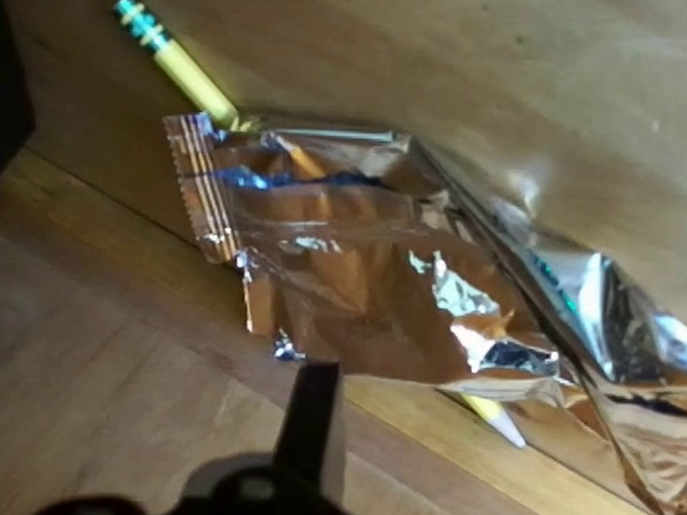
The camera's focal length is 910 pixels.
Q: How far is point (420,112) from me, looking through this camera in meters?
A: Around 0.206 metres
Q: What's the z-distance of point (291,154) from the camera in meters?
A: Around 0.228 metres
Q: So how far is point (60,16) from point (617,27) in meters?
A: Around 0.167 metres
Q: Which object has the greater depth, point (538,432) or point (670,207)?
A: Point (538,432)
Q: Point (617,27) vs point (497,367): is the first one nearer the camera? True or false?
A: True
